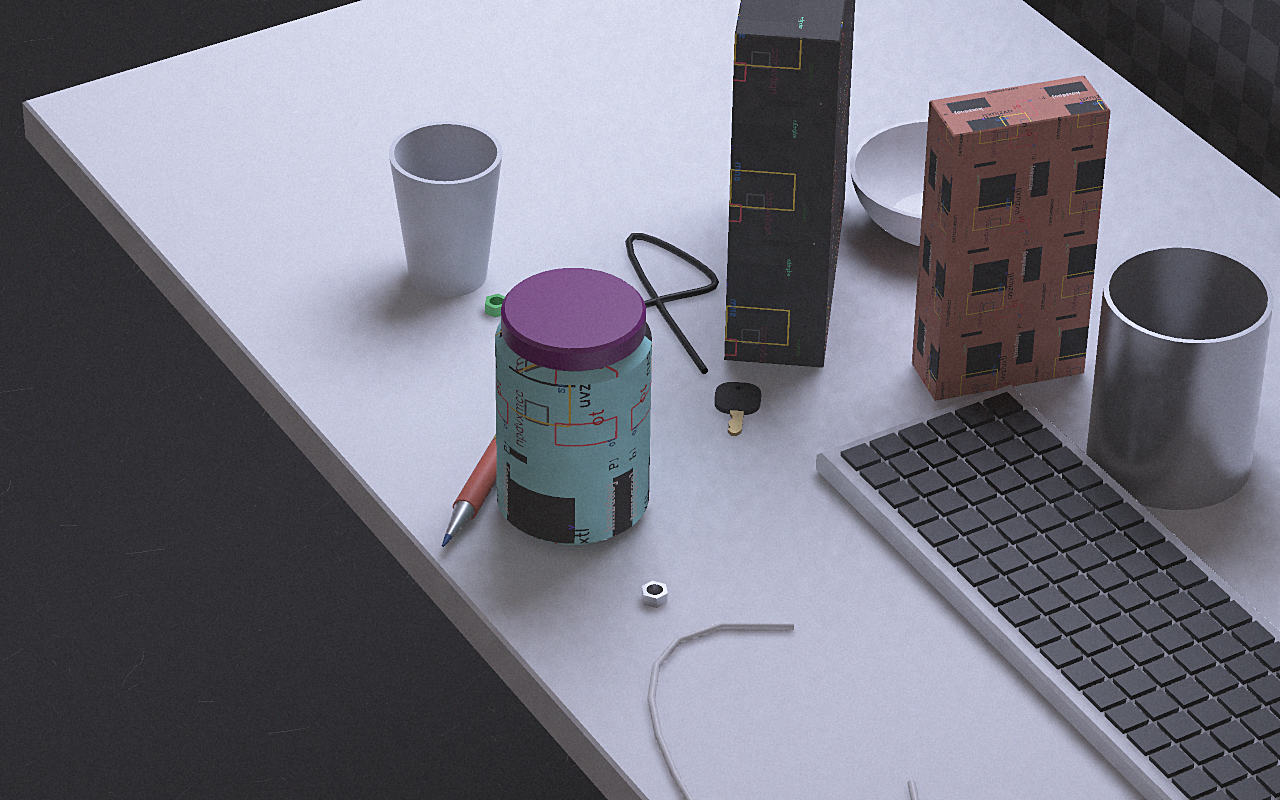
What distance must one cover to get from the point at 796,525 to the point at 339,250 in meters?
0.367

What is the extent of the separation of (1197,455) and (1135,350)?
7.4cm

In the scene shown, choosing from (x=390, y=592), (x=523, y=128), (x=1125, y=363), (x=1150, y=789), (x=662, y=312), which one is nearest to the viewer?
(x=1150, y=789)

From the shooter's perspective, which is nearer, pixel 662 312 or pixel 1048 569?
pixel 1048 569

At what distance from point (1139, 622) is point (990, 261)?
0.241 m

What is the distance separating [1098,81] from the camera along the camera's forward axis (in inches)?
99.40

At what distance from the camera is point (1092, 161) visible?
218.6cm

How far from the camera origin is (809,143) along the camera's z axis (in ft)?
7.174

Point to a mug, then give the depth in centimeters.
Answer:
(1184, 387), 212.8 centimeters

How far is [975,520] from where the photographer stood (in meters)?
2.142

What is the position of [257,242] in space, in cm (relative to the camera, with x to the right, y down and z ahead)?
(-22.8, -9.4, 237.1)

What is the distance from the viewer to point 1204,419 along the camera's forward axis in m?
2.142

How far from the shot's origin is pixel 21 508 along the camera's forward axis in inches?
130.22

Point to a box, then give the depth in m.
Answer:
(787, 177), 2.202 m

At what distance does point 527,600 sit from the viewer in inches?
83.09

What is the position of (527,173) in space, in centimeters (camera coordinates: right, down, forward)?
(-6.9, -13.8, 243.3)

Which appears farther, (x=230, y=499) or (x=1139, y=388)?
(x=230, y=499)

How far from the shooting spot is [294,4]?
12.952 ft

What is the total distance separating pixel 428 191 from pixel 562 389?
0.791 ft
